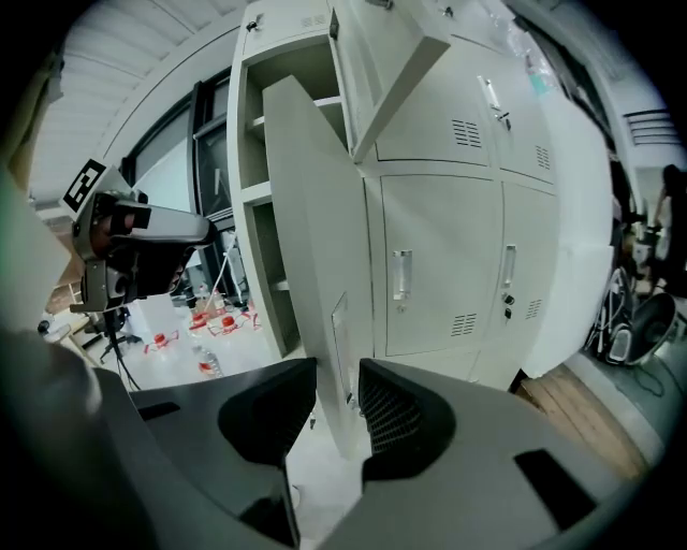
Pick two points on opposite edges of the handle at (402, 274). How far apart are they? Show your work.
Physical size ≈ 10.4 cm
Edge pixels: (402, 250), (402, 299)
Apparent size = 299 - 250 = 49 px
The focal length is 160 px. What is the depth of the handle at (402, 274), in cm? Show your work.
Distance = focal length · physical size / apparent size = 160 · 10.4 / 49 = 34.0 cm
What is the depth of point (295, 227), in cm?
8.7
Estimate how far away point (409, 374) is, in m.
0.070
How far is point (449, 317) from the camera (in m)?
0.343
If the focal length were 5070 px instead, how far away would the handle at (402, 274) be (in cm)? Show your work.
Distance = focal length · physical size / apparent size = 5070 · 10.4 / 49 = 1076.1 cm
